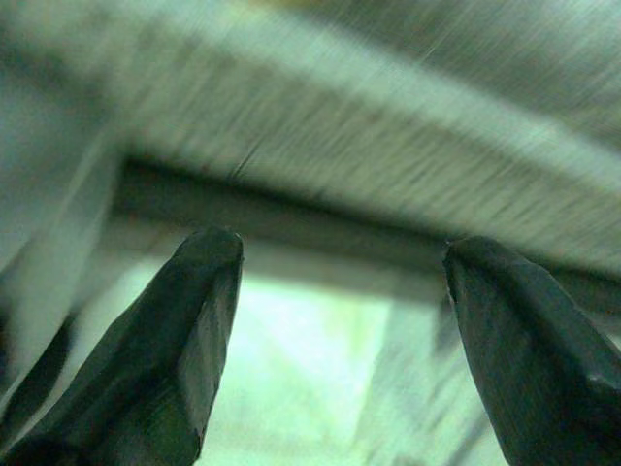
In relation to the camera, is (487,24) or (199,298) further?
(487,24)

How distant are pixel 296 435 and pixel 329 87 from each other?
51.9 centimetres

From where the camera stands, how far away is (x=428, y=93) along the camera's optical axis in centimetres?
18.2

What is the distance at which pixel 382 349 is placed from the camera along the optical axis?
654mm

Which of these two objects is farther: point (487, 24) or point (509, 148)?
point (509, 148)

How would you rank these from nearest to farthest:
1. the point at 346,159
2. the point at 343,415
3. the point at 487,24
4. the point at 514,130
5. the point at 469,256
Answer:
the point at 469,256 → the point at 487,24 → the point at 514,130 → the point at 346,159 → the point at 343,415

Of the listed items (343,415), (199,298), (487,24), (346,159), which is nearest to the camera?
(199,298)

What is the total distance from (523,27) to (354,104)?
0.075m

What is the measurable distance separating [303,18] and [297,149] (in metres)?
0.102

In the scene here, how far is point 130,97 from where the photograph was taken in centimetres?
20.6

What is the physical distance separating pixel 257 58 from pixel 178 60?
0.119 ft

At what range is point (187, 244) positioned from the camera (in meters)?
0.081

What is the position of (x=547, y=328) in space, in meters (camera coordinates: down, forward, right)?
(0.016, 0.062, 0.037)

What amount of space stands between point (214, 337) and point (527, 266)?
6.0cm

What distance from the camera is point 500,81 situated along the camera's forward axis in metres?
0.174

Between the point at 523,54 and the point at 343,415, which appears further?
the point at 343,415

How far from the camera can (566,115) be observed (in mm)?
193

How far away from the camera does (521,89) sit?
0.585 ft

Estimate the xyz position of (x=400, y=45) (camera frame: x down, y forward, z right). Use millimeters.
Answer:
(-73, 157, 35)

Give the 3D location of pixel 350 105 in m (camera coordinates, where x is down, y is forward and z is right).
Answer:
(-0.061, 0.194, 0.019)

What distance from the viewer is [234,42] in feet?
0.523

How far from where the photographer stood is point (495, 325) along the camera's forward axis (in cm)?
7.4

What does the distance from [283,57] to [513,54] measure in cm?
9.5
